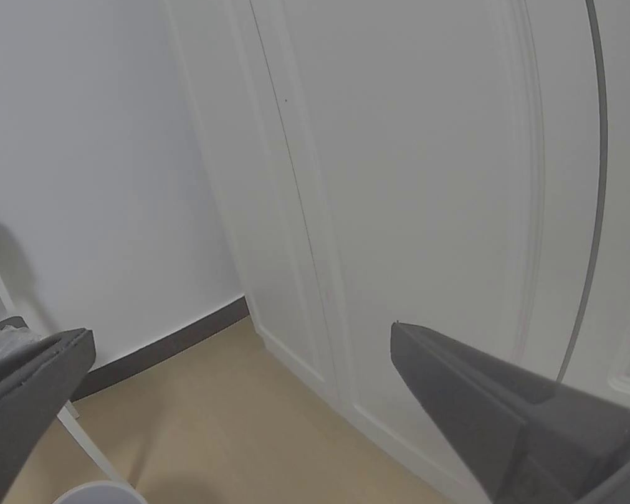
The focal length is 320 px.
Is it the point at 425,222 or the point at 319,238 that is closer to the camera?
the point at 425,222

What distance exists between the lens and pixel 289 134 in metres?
0.46

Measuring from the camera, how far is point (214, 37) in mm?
483

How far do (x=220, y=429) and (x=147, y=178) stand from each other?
77.3cm

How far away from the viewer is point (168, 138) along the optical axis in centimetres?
88.6

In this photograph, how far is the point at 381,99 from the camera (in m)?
0.32

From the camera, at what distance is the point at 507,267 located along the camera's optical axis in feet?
1.02

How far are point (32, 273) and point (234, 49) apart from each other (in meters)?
0.87

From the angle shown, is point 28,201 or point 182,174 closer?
point 28,201

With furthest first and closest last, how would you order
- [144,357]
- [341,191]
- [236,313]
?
[236,313]
[144,357]
[341,191]

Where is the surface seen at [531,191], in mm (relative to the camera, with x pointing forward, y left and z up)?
(257, -188, 42)

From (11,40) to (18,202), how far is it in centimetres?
47.3

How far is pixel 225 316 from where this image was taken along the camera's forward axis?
48.30 inches

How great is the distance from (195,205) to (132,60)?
0.52 metres

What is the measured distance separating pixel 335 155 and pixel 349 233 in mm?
116

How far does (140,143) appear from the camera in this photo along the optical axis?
832 mm

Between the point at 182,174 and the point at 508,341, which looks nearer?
the point at 508,341

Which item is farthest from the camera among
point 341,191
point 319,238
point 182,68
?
point 182,68

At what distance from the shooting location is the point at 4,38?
46.7 centimetres

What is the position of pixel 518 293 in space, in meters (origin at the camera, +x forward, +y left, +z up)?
(0.313, -0.204, -0.049)

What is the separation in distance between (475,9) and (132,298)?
111.5 cm

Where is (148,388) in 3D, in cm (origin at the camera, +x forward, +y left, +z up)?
(98.1, 52.8, -48.7)

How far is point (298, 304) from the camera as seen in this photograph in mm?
717
